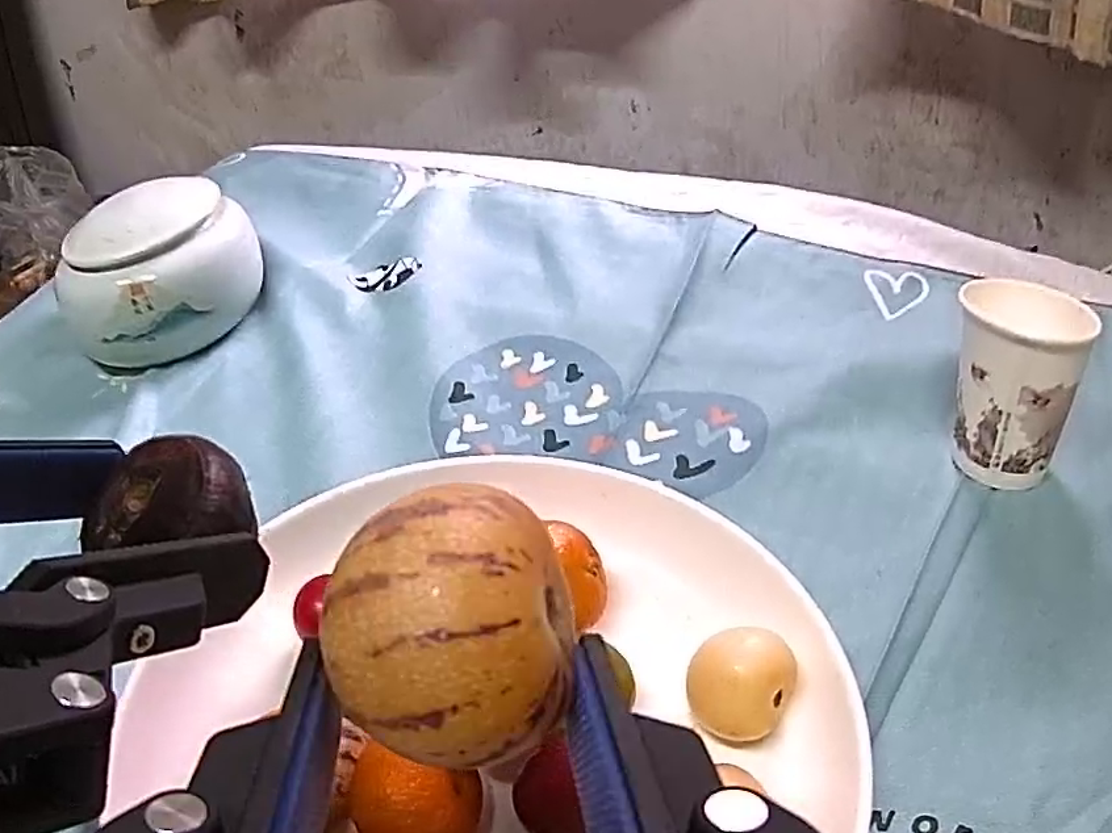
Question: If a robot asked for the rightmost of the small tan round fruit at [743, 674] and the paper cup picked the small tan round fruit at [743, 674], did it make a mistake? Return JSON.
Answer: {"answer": "yes"}

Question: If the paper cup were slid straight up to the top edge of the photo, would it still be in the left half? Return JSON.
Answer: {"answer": "no"}

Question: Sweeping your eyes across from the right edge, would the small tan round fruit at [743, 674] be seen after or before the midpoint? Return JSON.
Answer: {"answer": "before"}

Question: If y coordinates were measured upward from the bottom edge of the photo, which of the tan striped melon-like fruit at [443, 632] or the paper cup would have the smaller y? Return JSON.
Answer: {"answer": "the tan striped melon-like fruit"}

